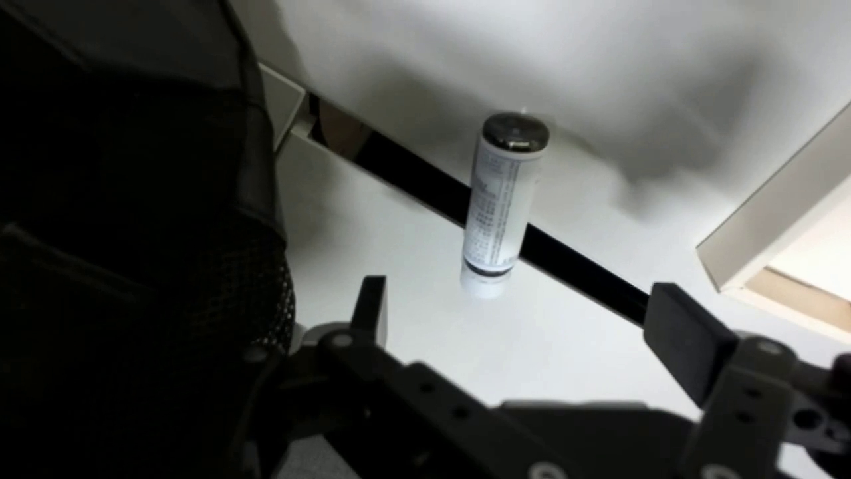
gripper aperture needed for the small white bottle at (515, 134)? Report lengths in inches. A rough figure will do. 1 in
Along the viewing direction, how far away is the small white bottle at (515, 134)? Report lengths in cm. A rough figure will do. 17 cm
